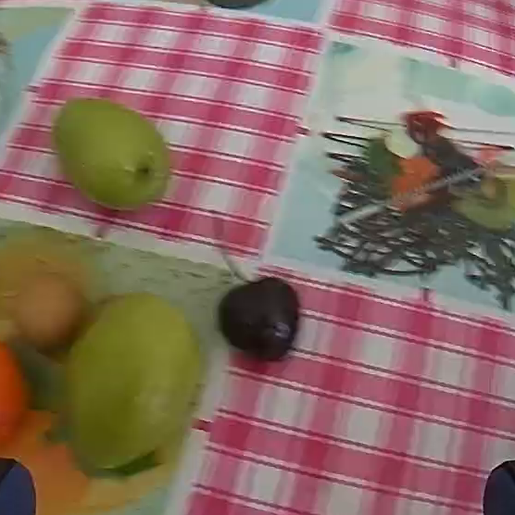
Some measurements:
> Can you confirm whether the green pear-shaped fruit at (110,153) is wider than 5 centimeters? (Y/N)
N.
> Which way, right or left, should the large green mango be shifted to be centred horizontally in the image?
Right.
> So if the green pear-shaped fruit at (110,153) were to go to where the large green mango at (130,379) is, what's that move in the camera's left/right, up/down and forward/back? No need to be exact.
Right: 1 centimeter; down: 7 centimeters; back: 3 centimeters.
